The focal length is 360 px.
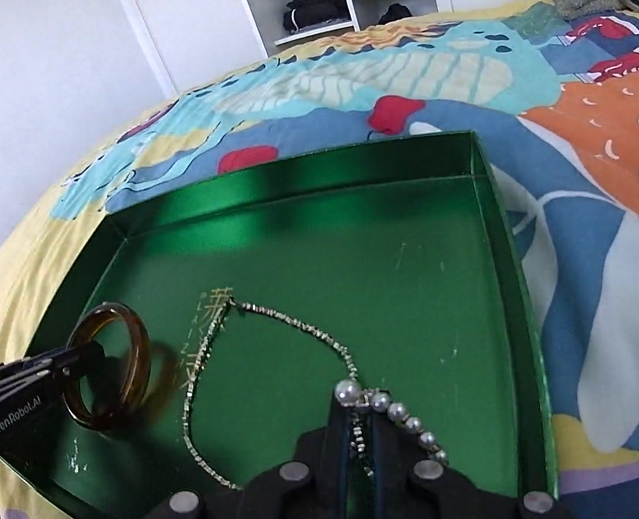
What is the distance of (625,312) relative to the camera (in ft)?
0.315

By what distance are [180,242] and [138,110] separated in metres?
2.344

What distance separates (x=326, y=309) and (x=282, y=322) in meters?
0.023

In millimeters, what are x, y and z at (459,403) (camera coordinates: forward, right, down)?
(115, 50, 52)

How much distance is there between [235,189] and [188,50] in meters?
2.298

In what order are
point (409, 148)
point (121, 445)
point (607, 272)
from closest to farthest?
point (607, 272) → point (121, 445) → point (409, 148)

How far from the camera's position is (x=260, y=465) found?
0.122 meters

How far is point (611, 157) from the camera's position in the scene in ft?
0.523

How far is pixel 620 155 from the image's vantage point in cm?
15.6

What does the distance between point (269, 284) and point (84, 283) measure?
0.180 m

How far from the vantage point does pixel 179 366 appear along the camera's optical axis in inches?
6.78

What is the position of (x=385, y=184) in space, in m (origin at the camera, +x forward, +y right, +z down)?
(0.219, 0.040, -0.047)

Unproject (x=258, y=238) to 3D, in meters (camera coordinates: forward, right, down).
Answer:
(0.224, -0.038, -0.014)

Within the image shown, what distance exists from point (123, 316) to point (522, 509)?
0.203 m

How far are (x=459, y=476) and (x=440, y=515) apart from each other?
0.045 ft

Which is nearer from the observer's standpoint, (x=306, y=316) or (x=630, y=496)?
(x=630, y=496)

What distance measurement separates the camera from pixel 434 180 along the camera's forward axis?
208 mm

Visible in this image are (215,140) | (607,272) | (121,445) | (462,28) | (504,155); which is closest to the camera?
(607,272)

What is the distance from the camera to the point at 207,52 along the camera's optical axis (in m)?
1.915

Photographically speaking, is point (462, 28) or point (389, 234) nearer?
point (389, 234)

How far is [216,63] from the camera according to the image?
1971mm

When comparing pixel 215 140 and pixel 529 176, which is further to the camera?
pixel 215 140

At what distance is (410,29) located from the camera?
2.020ft
